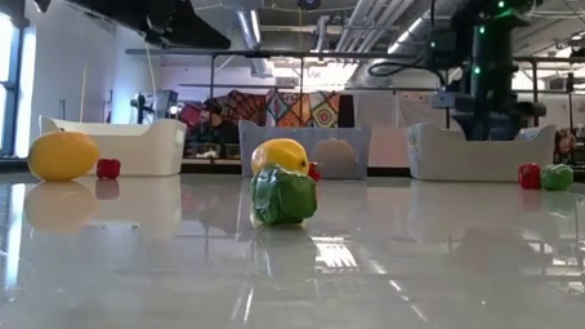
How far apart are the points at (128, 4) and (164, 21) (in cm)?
8.0
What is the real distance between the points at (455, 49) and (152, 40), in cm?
44.8
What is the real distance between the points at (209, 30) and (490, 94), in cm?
39.9
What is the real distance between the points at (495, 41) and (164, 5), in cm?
46.1
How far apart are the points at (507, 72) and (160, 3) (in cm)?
48.2
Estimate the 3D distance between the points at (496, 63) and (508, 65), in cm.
2.3
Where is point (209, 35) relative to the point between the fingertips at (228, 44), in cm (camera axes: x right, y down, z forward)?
-2.1, -0.8, -1.9
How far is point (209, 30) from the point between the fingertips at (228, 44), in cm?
3.2
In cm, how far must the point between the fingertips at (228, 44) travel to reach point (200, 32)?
4.0
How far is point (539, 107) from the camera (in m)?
0.623
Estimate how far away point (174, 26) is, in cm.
47.0
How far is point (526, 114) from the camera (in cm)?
65.1
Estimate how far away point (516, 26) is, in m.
0.604
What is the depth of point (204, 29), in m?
0.501
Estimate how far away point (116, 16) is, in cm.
47.1
